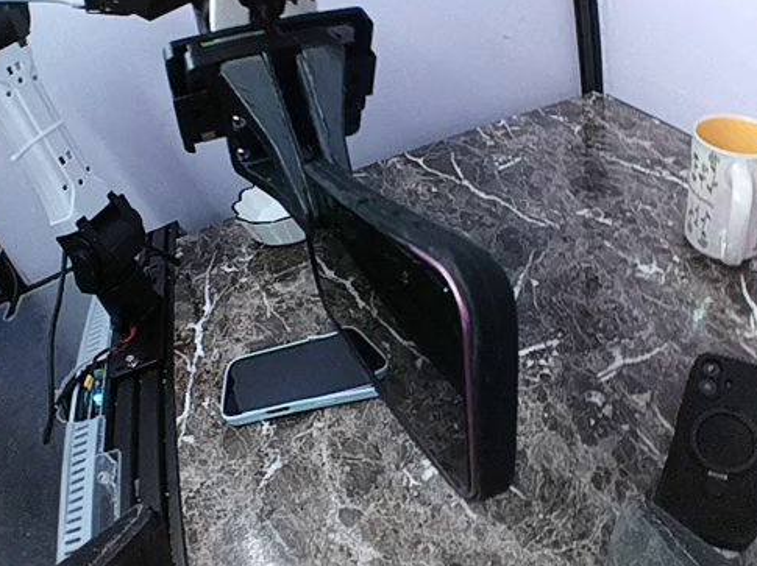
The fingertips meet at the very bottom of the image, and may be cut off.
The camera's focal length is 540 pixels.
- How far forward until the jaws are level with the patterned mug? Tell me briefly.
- Estimated 330 mm.
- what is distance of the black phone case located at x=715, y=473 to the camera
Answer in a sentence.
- That's 290 mm.
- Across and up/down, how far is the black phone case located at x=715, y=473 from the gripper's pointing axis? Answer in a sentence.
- Move the gripper 212 mm to the right and 158 mm down.
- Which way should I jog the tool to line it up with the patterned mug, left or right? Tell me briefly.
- Right!
